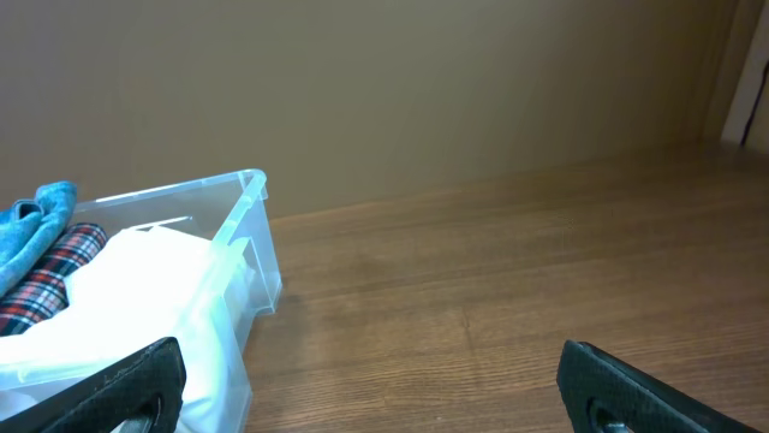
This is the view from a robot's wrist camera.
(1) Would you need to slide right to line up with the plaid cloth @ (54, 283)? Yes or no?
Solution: no
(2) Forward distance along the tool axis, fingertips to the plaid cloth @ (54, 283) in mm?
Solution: The plaid cloth @ (54, 283) is 204 mm ahead.
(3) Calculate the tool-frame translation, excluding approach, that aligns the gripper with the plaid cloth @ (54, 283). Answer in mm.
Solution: Shift 283 mm left and 120 mm down.
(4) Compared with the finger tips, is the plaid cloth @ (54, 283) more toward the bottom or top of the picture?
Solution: The plaid cloth @ (54, 283) is closer to the top edge than the finger tips.
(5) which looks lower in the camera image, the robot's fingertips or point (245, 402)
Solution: In the camera image, point (245, 402) appears lower than the robot's fingertips.
